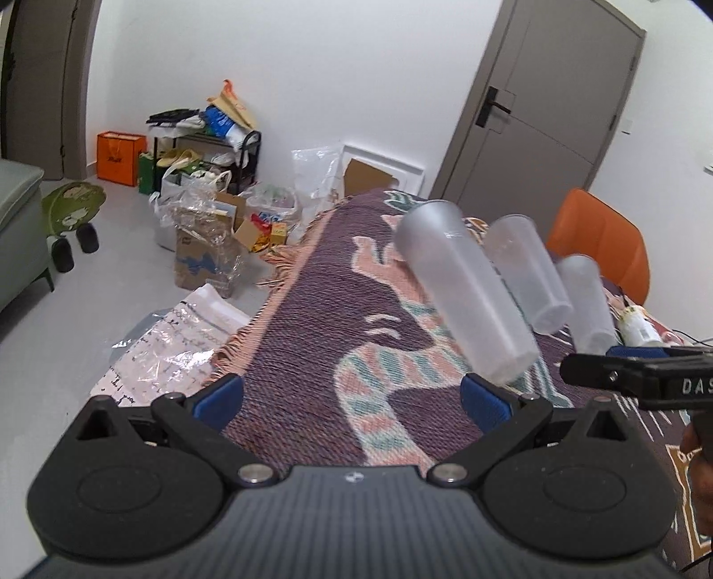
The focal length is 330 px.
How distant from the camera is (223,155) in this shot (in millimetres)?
1513

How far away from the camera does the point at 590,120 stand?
1247 millimetres

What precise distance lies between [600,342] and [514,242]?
0.161 meters

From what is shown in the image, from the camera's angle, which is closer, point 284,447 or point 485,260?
point 284,447

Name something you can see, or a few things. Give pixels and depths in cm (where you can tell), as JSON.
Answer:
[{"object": "bottle", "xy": [640, 327]}, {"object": "orange chair", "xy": [601, 240], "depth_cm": 78.8}, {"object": "fringe", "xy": [263, 311], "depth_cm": 26.4}]

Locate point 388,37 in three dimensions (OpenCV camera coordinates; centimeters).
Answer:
(16.9, -126.8, 124.0)

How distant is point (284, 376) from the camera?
21.0 cm

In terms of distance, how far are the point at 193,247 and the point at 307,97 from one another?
991mm

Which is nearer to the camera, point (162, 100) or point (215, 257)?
point (215, 257)

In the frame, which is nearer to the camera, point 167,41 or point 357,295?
point 357,295

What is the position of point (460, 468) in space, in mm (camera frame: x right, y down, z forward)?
(23, 36, 61)

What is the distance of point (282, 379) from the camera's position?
0.207m

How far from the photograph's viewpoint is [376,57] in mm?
1312

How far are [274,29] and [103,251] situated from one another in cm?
140.5

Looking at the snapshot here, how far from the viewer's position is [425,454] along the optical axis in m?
0.187

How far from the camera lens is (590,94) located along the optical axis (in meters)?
1.164

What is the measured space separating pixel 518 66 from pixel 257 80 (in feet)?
4.424

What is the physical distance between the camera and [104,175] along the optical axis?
1.683 meters
